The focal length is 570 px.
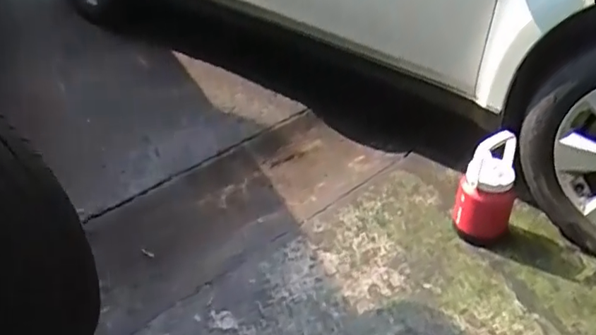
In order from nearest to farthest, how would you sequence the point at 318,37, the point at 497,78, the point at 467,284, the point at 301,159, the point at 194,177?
the point at 318,37, the point at 467,284, the point at 497,78, the point at 194,177, the point at 301,159

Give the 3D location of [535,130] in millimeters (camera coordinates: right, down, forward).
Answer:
(692, -108, 1655)

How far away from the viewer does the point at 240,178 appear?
2.01m

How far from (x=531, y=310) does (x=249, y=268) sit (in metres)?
0.76

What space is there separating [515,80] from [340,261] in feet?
2.42

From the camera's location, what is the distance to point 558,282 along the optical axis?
1559 mm

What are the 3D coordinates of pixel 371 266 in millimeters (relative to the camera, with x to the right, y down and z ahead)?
(209, 280, 1606)

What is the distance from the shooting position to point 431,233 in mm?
1717

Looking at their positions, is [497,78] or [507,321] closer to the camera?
[507,321]

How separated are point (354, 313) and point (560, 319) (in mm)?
520

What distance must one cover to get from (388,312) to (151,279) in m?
0.69

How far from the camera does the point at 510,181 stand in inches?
63.86

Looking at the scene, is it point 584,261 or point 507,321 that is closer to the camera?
point 507,321

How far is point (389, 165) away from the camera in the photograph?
2148 mm

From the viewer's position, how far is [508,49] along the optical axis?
5.456 ft

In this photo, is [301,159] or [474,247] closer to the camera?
[474,247]

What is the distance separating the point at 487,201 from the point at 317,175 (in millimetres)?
701

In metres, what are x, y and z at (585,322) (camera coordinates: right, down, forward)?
(0.722, 0.390, 1.429)

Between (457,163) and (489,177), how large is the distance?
2.407 ft

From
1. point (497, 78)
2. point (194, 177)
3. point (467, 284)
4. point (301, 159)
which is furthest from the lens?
point (301, 159)

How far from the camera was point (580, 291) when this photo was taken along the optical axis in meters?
1.52

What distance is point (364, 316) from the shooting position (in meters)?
1.46

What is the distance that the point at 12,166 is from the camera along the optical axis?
96.9cm
